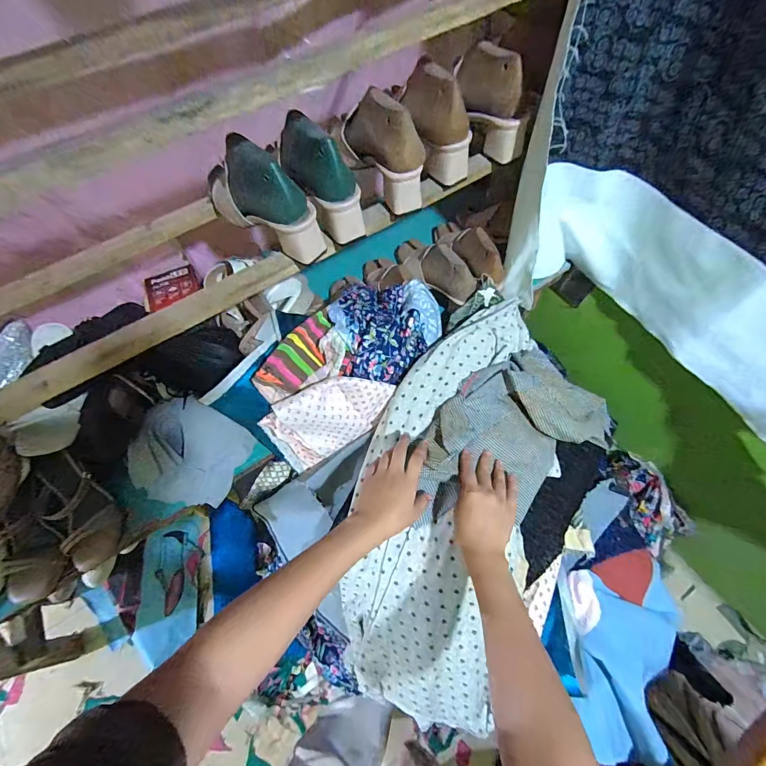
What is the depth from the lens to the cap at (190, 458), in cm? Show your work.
Edge pixels: (208, 406), (152, 500)
Actual size across the view ≈ 18.8 cm
Apparent size = sqrt((208 - 152)^2 + (500 - 406)^2) = 109 px
Focal length ≈ 360 px
Depth = focal length * actual size / apparent size = 360 * 18.8 / 109 = 62.1 cm
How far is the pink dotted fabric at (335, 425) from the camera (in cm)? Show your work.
Edge pixels: (284, 459), (395, 387)
Actual size across the view ≈ 21.7 cm
Apparent size = sqrt((395 - 284)^2 + (459 - 387)^2) = 132 px
Depth = focal length * actual size / apparent size = 360 * 21.7 / 132 = 59.2 cm
